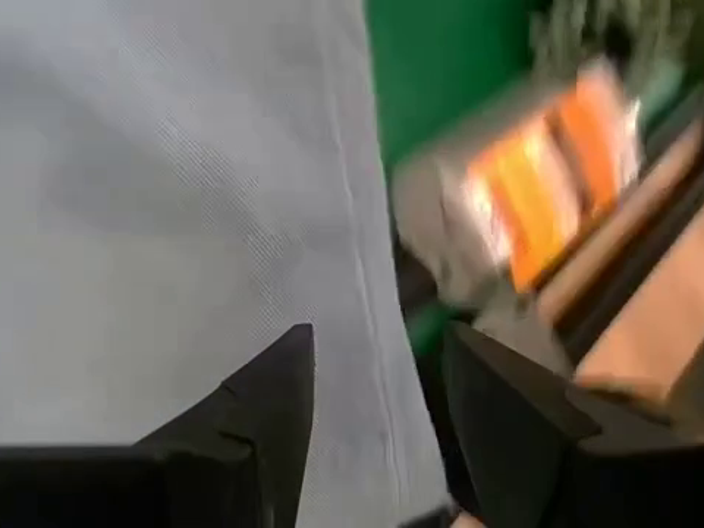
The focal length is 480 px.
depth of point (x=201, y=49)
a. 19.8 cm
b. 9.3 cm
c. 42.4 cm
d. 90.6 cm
a. 19.8 cm
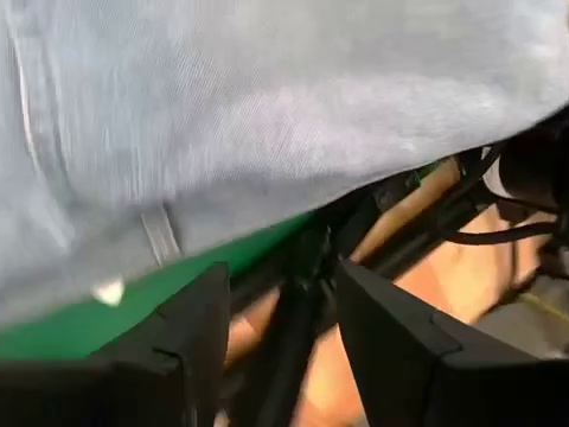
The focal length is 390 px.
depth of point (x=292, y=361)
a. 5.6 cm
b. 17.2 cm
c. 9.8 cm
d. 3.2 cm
b. 17.2 cm
